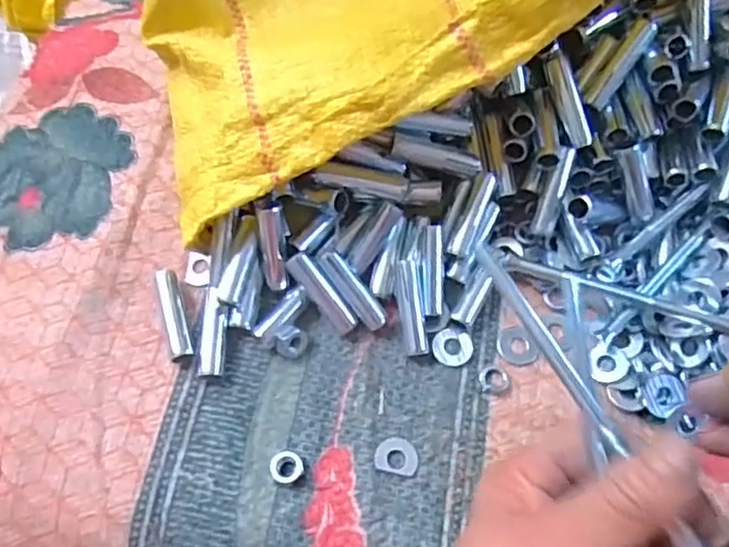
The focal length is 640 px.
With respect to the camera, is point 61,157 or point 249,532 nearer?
point 249,532

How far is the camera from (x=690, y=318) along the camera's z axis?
0.943 feet

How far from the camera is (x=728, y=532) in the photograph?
0.861 feet

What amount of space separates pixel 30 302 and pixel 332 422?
151 millimetres

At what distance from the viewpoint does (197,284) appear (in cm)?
30.7

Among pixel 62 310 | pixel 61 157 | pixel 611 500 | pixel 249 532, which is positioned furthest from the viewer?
pixel 61 157

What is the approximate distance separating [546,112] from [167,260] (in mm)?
195

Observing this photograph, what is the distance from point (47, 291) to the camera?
30.0 centimetres

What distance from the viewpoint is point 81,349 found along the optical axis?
0.286m

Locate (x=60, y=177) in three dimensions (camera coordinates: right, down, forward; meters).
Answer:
(-0.157, -0.049, 0.330)

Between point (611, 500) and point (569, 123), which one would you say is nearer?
point (611, 500)

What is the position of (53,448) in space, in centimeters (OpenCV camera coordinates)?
(-13.1, 7.4, 27.0)

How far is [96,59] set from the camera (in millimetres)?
365

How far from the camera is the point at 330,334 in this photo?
30.1 cm

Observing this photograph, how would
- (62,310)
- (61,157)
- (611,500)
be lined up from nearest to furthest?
(611,500)
(62,310)
(61,157)

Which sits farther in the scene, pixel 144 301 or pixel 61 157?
pixel 61 157

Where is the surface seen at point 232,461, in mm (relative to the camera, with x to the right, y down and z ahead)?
(-57, 80, 274)

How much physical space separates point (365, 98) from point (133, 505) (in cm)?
18.9

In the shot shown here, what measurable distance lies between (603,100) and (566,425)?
0.156 m

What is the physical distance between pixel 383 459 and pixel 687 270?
16.8cm

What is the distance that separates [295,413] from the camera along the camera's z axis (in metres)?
0.285

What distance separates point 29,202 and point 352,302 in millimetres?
176

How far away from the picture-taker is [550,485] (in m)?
0.217
